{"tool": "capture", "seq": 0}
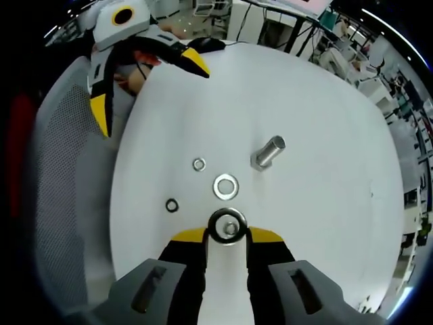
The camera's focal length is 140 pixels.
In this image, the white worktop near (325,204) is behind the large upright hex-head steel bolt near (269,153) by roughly 0.034m.
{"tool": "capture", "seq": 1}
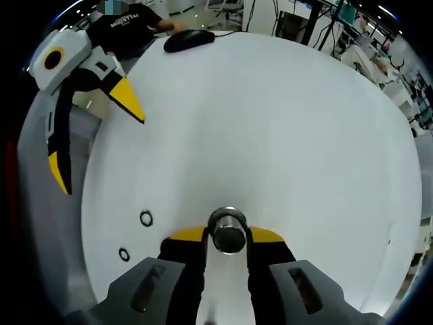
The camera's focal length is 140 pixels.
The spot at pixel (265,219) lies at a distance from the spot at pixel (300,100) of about 0.173m.
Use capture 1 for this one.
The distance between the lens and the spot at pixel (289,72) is 0.190m.
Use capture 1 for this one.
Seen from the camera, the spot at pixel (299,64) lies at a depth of 0.199m.
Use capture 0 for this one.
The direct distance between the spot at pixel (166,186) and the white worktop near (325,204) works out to 0.267m.
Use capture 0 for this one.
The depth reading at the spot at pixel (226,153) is 0.213m.
